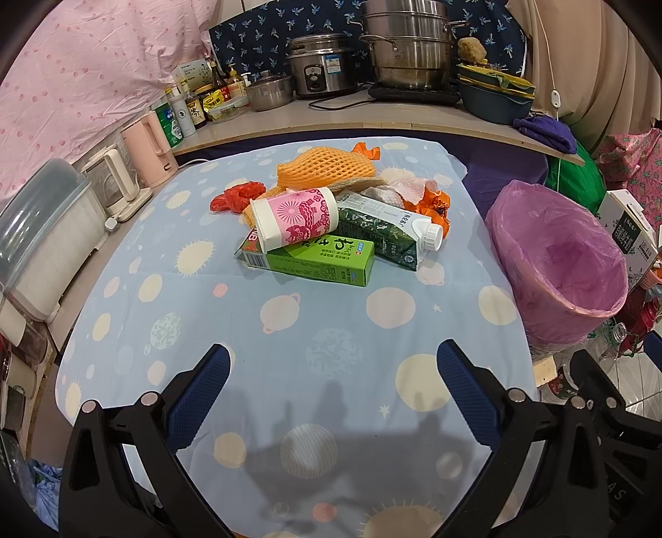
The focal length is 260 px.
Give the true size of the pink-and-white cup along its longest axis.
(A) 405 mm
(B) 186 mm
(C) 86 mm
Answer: (C)
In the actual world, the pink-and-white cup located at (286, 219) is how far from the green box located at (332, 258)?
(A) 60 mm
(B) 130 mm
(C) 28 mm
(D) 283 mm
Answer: (A)
